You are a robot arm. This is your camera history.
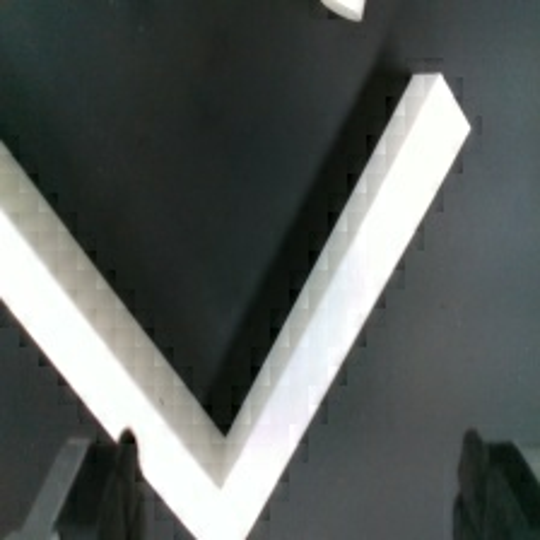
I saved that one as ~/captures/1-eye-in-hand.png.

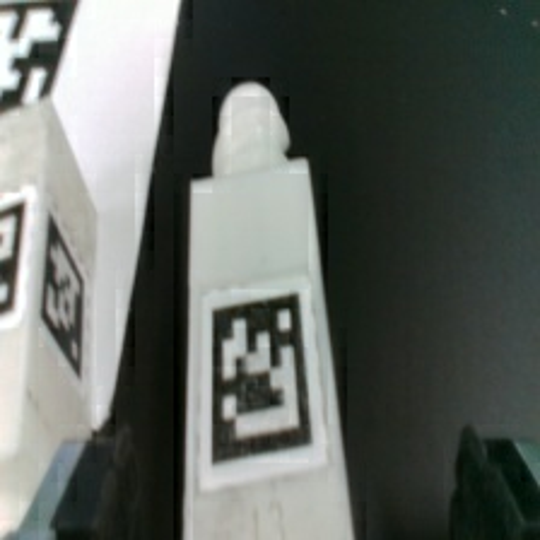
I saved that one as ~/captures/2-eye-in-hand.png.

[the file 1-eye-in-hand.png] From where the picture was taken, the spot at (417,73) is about 194 millimetres away.
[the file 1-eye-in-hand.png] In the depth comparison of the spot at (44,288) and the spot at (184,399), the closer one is the spot at (44,288).
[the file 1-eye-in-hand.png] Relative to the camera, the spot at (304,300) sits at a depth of 198 millimetres.
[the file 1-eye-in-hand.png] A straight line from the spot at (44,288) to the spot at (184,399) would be 73 millimetres long.
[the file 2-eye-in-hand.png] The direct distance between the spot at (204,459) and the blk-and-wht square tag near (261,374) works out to 15 millimetres.
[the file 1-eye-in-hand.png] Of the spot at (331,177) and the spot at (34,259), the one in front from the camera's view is the spot at (34,259).
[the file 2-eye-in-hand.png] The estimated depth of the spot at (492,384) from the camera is 104 millimetres.
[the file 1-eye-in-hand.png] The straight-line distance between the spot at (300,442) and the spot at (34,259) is 146 millimetres.
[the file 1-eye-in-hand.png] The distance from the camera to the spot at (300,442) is 224 millimetres.
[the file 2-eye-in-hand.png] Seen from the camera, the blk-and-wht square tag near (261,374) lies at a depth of 78 millimetres.
